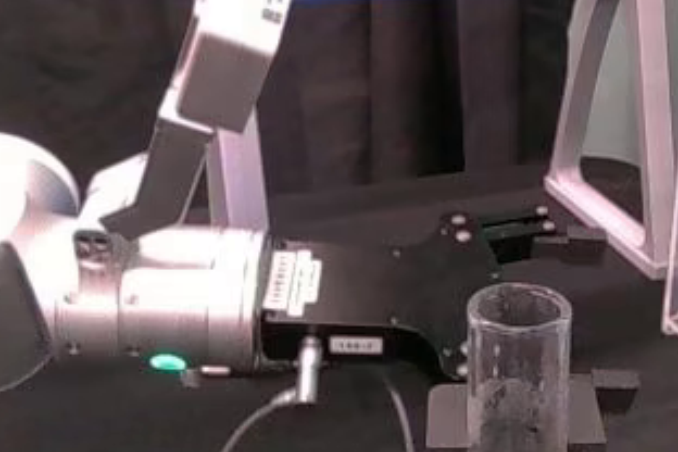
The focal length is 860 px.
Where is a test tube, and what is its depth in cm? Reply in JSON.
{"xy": [507, 409], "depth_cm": 14.1}
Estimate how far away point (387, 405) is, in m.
0.47
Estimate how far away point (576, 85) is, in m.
0.68
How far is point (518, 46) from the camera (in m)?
0.90
